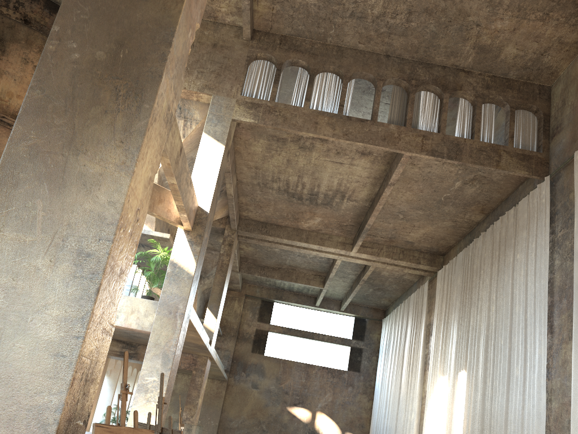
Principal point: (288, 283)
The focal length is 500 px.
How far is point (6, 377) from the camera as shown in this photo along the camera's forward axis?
11.9 feet

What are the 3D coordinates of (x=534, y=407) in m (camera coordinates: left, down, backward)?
(-5.33, 2.66, -10.75)

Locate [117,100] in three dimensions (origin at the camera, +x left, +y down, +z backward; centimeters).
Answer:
(150, -160, -432)

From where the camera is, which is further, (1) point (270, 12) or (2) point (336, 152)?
(2) point (336, 152)

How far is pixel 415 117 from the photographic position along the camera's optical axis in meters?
13.0

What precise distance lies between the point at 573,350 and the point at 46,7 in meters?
10.4

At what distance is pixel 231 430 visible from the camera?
26165 millimetres

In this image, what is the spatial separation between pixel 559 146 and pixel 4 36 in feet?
38.5

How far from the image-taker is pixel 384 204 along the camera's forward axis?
53.3ft

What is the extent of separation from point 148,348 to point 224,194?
827cm

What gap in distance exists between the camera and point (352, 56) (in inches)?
510

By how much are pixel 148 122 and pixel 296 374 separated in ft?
78.2

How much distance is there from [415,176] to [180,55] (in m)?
10.6

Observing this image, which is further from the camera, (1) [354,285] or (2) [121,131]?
(1) [354,285]

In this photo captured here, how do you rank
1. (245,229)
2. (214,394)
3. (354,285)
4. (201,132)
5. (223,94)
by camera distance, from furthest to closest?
1. (214,394)
2. (354,285)
3. (245,229)
4. (201,132)
5. (223,94)

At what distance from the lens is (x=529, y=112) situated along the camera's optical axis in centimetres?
1323

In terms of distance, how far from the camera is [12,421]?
3.53 metres

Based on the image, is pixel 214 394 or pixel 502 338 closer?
pixel 502 338

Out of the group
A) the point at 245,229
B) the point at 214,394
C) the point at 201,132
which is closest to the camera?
the point at 201,132

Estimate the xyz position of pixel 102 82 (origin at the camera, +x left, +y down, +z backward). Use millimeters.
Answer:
(1640, -1773, -4360)

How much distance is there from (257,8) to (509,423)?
11.8 meters

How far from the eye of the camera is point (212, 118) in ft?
39.9

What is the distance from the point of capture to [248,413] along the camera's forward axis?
1042 inches
